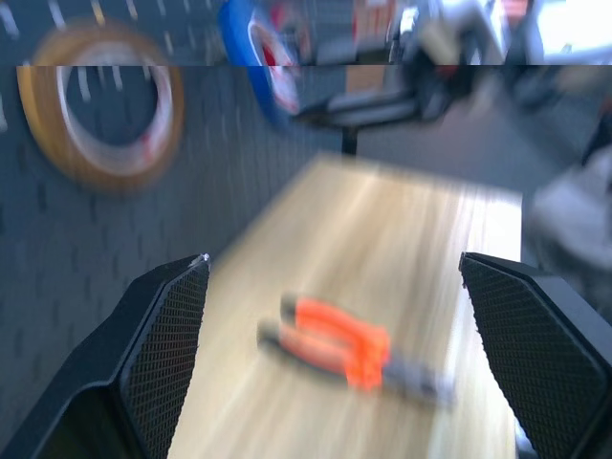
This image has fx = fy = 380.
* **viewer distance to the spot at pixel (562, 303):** 6.9 cm
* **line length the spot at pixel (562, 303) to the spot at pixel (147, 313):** 7.6 cm
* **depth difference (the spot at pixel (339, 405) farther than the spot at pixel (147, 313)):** 23.5 cm
